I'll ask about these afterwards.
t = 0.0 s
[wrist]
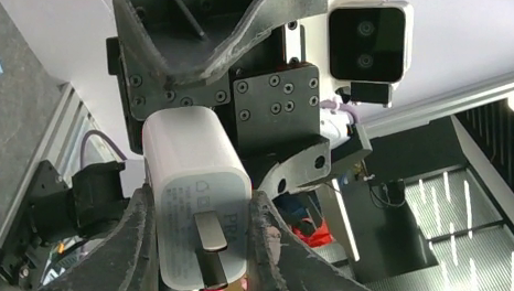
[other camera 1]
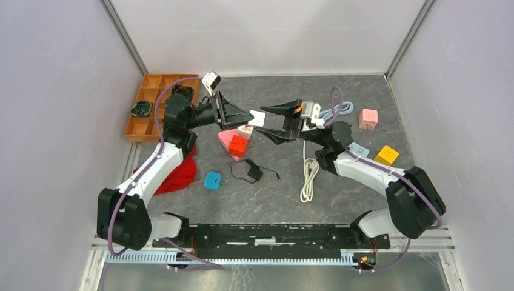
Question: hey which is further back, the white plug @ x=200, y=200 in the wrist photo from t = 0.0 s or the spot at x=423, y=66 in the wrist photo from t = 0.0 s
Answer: spot at x=423, y=66 in the wrist photo from t = 0.0 s

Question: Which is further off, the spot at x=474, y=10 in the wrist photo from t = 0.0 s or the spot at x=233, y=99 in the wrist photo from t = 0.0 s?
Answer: spot at x=474, y=10 in the wrist photo from t = 0.0 s

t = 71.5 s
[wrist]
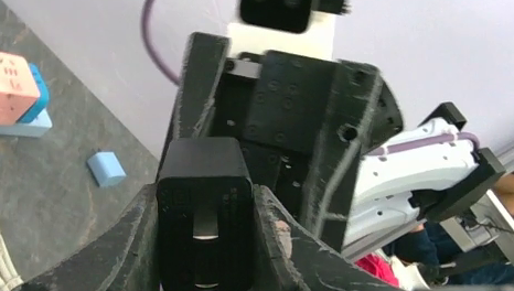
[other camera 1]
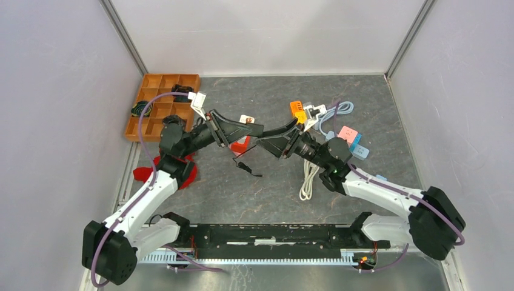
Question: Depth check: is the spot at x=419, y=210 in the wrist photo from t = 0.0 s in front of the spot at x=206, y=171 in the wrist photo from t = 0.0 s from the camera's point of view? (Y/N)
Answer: N

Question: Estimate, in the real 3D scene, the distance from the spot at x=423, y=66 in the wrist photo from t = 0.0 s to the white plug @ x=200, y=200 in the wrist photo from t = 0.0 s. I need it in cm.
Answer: 84.4

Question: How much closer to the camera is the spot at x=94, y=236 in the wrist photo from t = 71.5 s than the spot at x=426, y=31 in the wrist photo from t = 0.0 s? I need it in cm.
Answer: 26.7

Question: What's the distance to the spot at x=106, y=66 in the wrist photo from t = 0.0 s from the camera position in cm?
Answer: 82.4

